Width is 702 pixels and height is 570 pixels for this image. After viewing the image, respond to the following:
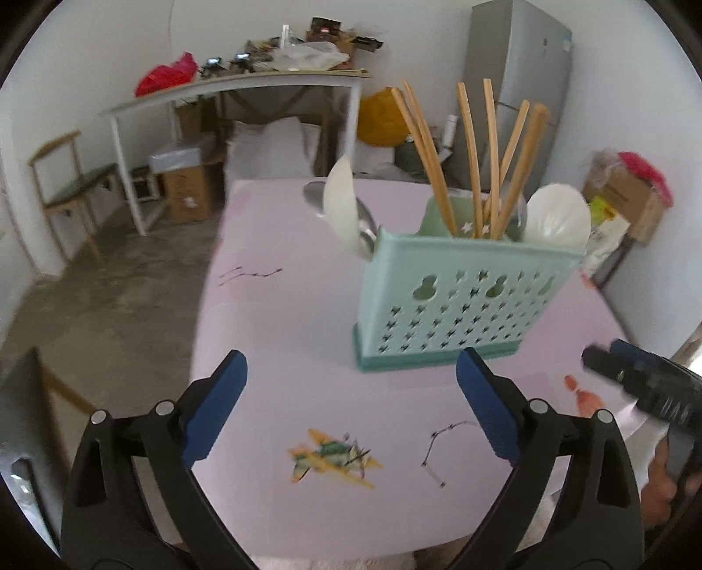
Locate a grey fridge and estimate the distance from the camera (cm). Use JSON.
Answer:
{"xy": [518, 79], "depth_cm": 114.0}

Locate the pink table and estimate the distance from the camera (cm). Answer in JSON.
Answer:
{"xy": [281, 342], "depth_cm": 24.8}

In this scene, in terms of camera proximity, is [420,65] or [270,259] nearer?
[270,259]

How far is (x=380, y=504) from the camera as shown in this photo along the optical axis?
0.479 feet

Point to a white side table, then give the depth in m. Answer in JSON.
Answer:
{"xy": [237, 82], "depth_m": 0.696}

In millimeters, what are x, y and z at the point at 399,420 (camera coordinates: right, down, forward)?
(39, 118, 202)

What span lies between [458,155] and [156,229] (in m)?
2.157

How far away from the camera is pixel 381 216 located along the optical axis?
447mm

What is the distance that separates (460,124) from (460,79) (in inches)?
16.97

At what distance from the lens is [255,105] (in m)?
1.565

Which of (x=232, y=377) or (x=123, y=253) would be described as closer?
(x=232, y=377)

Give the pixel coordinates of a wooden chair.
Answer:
[66, 188]

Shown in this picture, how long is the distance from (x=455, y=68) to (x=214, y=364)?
2.423m

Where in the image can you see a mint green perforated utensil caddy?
(452, 302)

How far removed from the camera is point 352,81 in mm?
741

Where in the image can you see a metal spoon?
(363,226)

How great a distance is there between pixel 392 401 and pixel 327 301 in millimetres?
129

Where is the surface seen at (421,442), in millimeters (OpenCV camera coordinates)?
(56, 134, 187)

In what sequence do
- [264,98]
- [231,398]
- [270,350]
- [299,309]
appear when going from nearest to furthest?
[231,398] < [270,350] < [299,309] < [264,98]

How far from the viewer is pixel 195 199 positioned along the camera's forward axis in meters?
1.152

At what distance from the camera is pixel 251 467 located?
0.516 ft

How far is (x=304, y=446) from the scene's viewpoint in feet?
0.581

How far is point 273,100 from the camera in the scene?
5.179 ft
